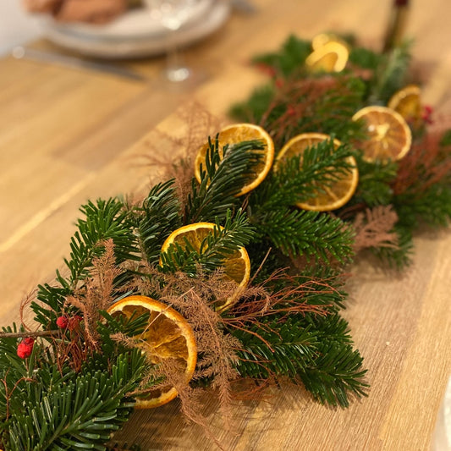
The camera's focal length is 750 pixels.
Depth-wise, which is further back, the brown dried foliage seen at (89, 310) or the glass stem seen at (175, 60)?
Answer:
The glass stem
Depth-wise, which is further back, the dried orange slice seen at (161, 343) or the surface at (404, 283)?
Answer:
The surface at (404, 283)
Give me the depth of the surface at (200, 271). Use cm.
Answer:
About 50.3 cm
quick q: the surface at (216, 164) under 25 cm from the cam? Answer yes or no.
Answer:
No
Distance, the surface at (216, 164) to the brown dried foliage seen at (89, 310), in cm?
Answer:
About 14.7 cm
